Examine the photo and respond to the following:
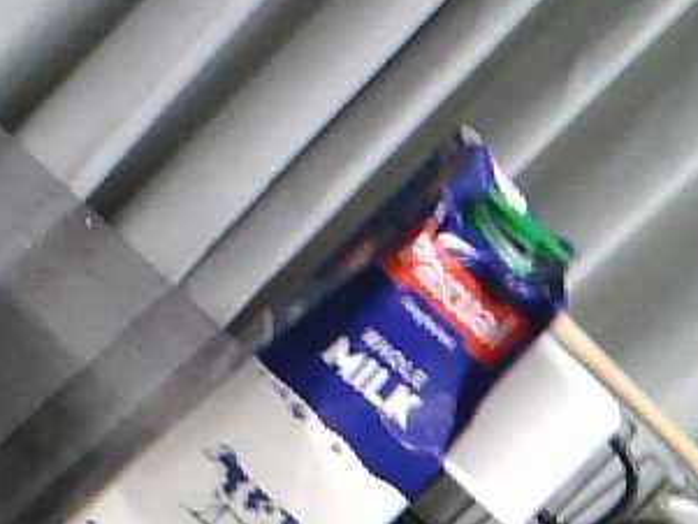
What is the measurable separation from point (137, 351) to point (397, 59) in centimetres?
27.3

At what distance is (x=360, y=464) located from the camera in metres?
0.341

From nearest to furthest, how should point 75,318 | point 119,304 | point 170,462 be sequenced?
point 170,462, point 75,318, point 119,304

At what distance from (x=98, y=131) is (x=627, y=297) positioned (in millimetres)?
393

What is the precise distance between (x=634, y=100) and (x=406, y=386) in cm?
52.7

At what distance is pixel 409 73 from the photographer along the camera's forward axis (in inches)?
29.57

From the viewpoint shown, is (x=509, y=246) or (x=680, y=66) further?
(x=680, y=66)

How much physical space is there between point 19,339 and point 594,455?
0.322m

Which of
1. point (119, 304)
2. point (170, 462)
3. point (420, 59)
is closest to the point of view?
point (170, 462)

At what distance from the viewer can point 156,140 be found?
79.1 cm

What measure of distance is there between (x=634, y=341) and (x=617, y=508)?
0.765 feet

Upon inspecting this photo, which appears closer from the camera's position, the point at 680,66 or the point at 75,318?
the point at 75,318

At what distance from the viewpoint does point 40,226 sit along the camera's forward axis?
0.662 meters

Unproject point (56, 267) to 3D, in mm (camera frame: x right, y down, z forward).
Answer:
(-155, 4, 626)

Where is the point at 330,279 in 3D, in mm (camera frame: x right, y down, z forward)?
(-6, 5, 357)

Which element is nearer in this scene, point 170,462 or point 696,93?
point 170,462

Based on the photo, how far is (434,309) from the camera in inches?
13.41

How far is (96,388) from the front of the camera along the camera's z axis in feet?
1.754

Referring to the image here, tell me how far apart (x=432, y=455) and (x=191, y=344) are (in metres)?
0.377

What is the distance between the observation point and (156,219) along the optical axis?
0.773m

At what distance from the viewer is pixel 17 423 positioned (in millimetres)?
448

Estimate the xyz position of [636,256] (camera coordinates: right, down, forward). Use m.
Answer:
(0.215, -0.005, 0.837)

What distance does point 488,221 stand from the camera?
34.8cm
